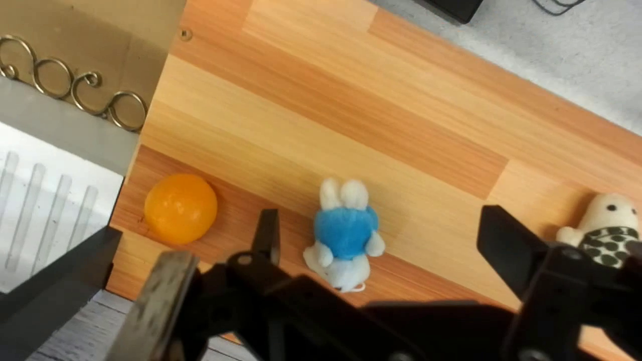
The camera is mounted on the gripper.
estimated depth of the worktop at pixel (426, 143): 10 inches
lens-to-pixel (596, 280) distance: 4 inches
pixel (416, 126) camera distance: 9 inches
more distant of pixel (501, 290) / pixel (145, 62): pixel (145, 62)
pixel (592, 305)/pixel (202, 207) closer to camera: pixel (592, 305)
